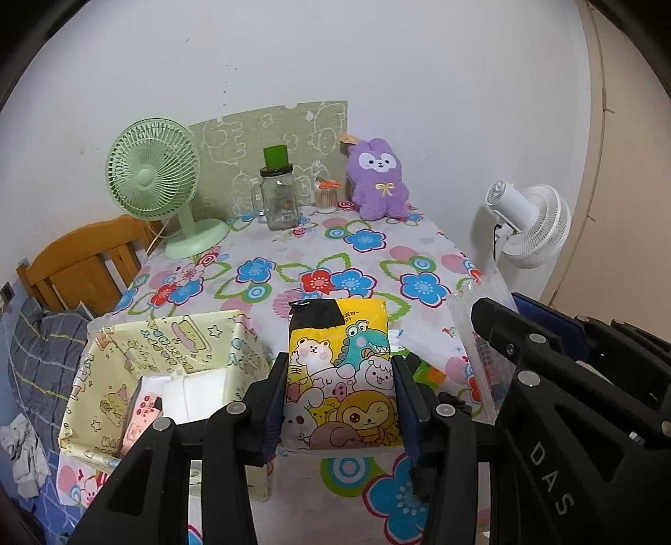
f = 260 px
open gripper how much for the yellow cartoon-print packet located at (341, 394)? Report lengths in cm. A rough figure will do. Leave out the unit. 4
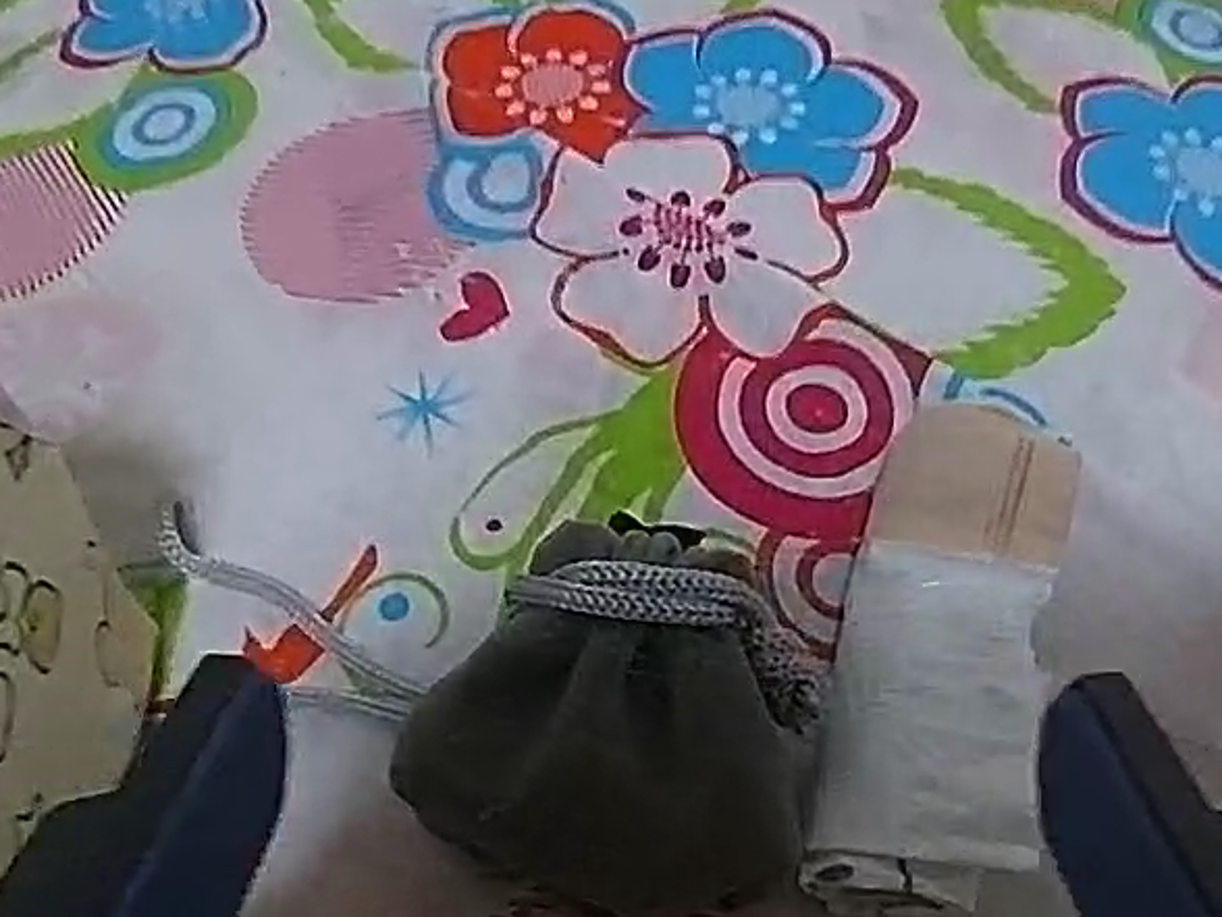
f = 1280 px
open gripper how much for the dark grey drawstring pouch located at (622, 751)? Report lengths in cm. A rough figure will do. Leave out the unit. 5
